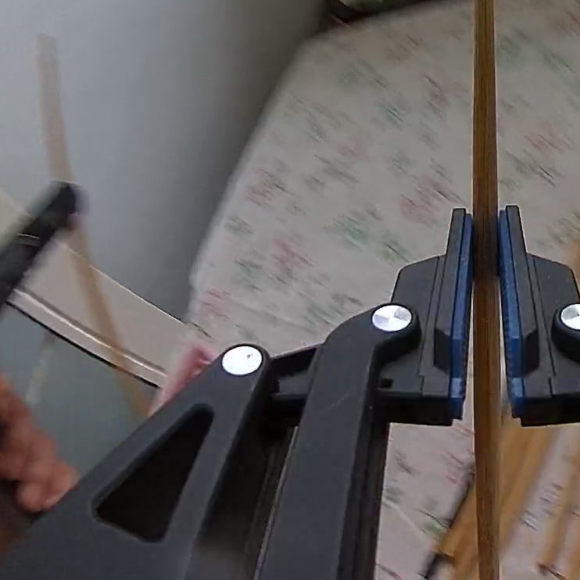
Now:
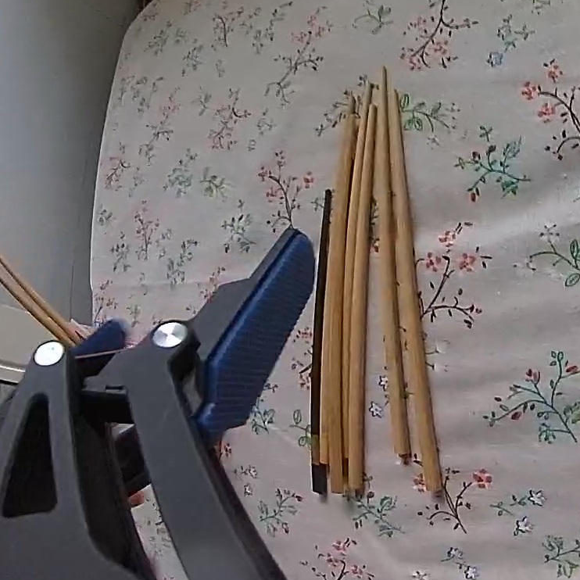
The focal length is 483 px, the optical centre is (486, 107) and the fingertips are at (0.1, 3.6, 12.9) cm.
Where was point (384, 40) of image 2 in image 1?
out of view
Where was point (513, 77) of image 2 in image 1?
out of view
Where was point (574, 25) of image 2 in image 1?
out of view
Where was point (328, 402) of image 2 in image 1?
[480, 502]
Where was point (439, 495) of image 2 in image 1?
out of view
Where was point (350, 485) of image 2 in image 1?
out of view
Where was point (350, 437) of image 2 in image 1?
[494, 539]
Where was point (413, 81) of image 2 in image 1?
out of view
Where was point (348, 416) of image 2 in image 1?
[497, 519]
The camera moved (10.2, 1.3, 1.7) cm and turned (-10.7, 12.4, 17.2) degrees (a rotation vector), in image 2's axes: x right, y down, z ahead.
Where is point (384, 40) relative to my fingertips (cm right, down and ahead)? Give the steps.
In image 1: out of view, so can't triangulate
Depth ≈ 33.0 cm
Right of the camera ≈ -7.1 cm
Down from the camera ≈ -4.7 cm
From the fingertips = (right, down, depth) - fingertips = (-7.1, -4.7, 33.0) - (0.1, 3.6, 12.9) = (-7.2, -8.3, 20.1) cm
If I closed now, would that point be between the fingertips? no
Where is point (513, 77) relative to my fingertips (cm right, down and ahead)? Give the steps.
In image 1: out of view, so can't triangulate
Depth ≈ 27.8 cm
Right of the camera = (x - centre x) × depth / focal length = (513 - 486) × 27.8 / 483 = 1.6 cm
Down from the camera = (y - centre y) × depth / focal length = (77 - 107) × 27.8 / 483 = -1.7 cm
From the fingertips = (right, down, depth) - fingertips = (1.6, -1.7, 27.8) - (0.1, 3.6, 12.9) = (1.5, -5.3, 14.9) cm
If I closed now, would that point be between the fingertips? no
